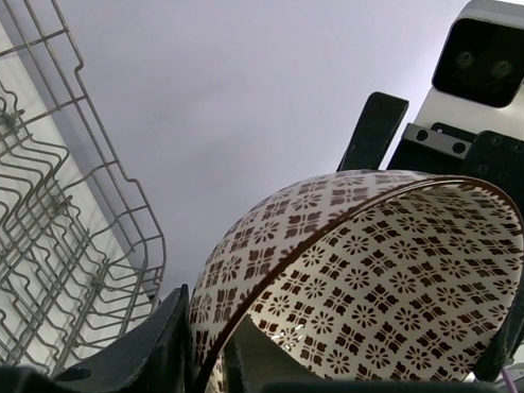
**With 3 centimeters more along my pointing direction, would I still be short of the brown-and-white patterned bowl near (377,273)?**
no

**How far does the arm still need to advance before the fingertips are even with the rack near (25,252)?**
21.8 centimeters or so.

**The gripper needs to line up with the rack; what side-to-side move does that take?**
I'd say 22.3 centimeters to the left.

